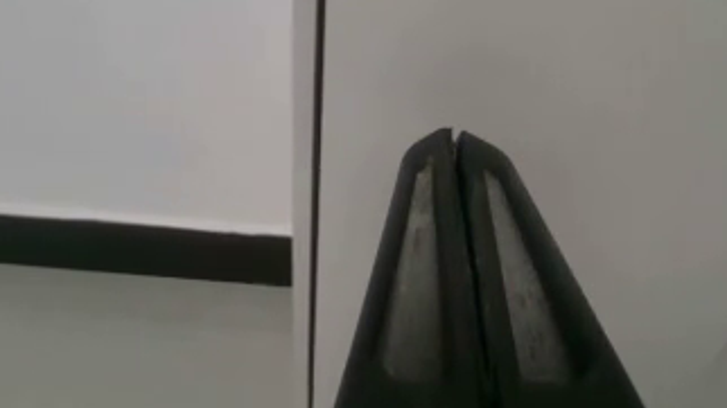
Camera distance of the surface at (x=348, y=179)? I need it in metres. Use a full sentence.
By my estimate, the surface at (x=348, y=179) is 0.307m from the camera.
The surface at (x=667, y=116) is how far from the camera? I need it in metres. Use a full sentence.
The distance from the camera to the surface at (x=667, y=116) is 0.285m.
What's the z-distance of the surface at (x=184, y=352) from the camera? I need it in metres. Use a full sentence.
In this image, the depth of the surface at (x=184, y=352) is roughly 0.675m.
Are the camera and the surface at (x=193, y=165) less than 0.3m apart? Write 1 for yes and 0 for no.
0
